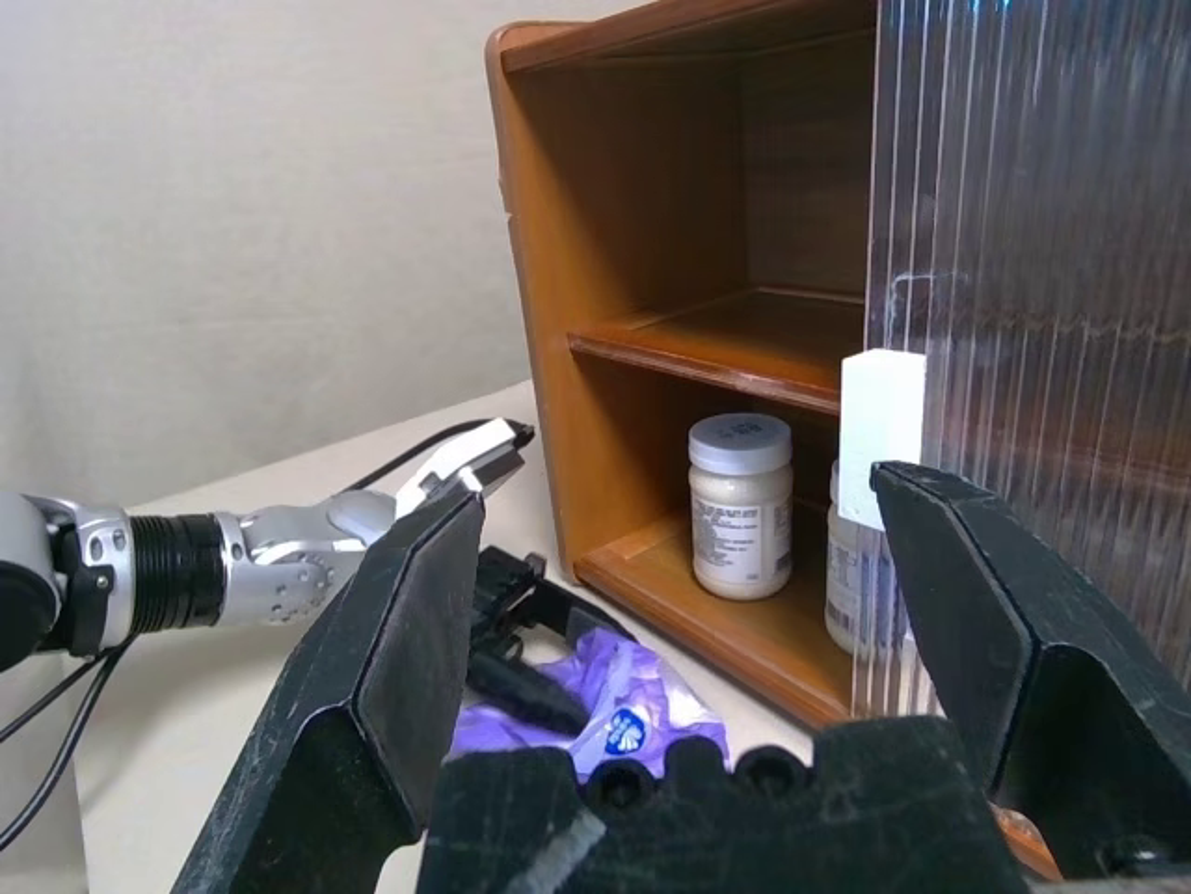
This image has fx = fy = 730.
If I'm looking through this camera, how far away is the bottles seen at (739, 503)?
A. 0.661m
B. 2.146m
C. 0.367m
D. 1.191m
C

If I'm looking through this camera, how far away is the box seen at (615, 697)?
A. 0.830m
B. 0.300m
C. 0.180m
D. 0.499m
B

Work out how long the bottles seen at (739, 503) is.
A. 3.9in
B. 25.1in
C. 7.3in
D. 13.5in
A

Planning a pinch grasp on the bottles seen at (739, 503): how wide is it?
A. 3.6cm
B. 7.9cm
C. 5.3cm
C

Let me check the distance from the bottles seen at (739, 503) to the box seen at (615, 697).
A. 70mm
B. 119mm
B

